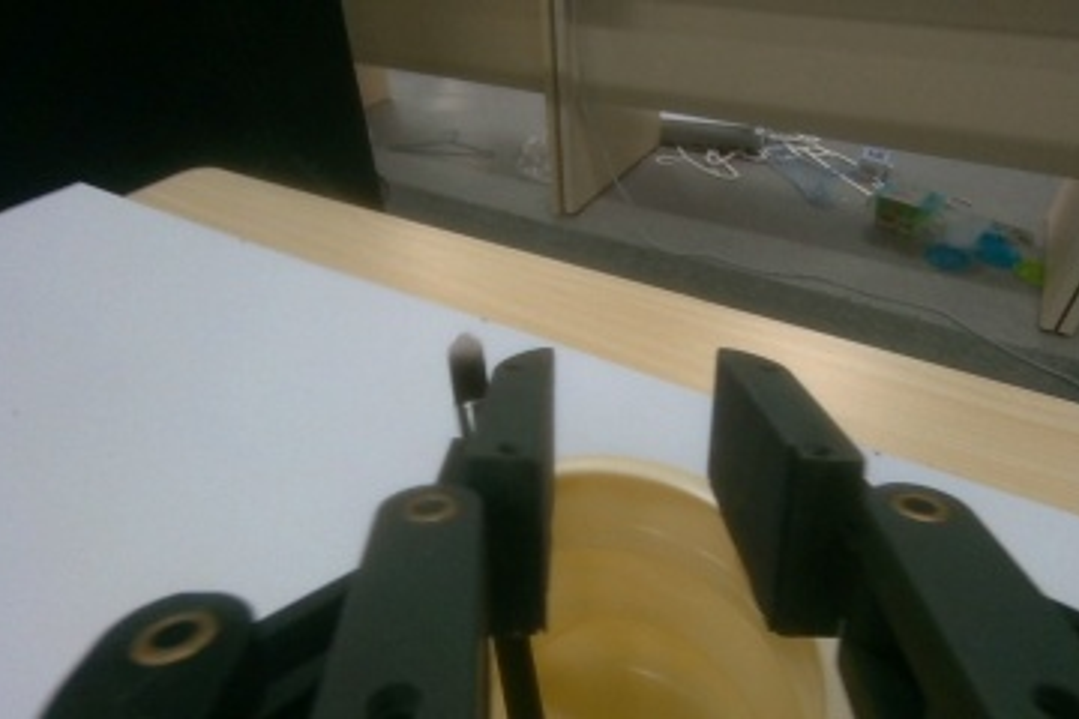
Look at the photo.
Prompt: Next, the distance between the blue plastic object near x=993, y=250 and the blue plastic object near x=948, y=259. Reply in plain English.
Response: The Euclidean distance from the blue plastic object near x=993, y=250 to the blue plastic object near x=948, y=259 measures 100 millimetres.

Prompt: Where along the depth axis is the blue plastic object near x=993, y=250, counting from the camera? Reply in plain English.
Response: Measured from the camera, the blue plastic object near x=993, y=250 is 1581 millimetres away.

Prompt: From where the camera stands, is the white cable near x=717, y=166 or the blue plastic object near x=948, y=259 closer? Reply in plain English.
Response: The white cable near x=717, y=166 and the blue plastic object near x=948, y=259 differ in depth, and the closer of them is the blue plastic object.

